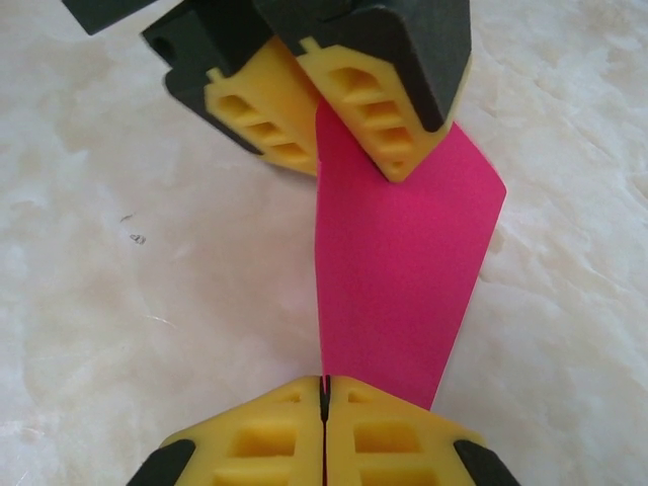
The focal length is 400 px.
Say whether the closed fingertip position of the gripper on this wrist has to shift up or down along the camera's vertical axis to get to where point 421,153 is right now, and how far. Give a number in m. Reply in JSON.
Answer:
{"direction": "up", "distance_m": 0.062}

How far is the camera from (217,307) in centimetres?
13.8

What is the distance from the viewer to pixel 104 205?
14.8 cm

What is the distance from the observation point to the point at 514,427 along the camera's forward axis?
0.449ft

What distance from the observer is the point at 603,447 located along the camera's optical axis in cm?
13.9

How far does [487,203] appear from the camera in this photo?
0.17 metres

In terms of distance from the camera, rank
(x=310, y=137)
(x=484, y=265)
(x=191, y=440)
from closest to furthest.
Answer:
1. (x=191, y=440)
2. (x=310, y=137)
3. (x=484, y=265)

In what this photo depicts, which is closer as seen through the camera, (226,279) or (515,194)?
(226,279)

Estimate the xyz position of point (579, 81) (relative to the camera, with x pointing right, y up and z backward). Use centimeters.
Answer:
(14.9, 9.7, -23.0)

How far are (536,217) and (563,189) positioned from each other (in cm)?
2.5

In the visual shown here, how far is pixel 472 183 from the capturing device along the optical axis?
0.564ft

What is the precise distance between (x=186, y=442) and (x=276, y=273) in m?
0.09

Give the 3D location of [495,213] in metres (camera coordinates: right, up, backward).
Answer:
(0.076, 0.015, -0.175)

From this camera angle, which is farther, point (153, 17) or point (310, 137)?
point (153, 17)

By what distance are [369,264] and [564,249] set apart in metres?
0.10

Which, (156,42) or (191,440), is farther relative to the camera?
(156,42)

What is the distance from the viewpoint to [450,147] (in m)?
0.17

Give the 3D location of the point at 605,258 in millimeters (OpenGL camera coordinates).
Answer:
(126, -5, -176)

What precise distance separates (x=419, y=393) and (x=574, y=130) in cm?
16.9

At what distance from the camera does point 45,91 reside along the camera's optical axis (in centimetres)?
16.6

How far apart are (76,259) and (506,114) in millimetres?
208

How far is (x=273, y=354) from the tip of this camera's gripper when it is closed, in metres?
0.04

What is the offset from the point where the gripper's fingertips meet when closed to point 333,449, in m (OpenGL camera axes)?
(0.001, 0.004, 0.032)

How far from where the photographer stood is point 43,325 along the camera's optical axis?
0.13 m

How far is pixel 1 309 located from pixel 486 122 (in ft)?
0.71

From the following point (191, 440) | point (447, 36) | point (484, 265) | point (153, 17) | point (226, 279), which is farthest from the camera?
point (153, 17)

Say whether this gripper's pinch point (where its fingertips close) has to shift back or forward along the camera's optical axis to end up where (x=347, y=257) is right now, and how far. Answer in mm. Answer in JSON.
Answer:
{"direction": "forward", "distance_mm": 34}
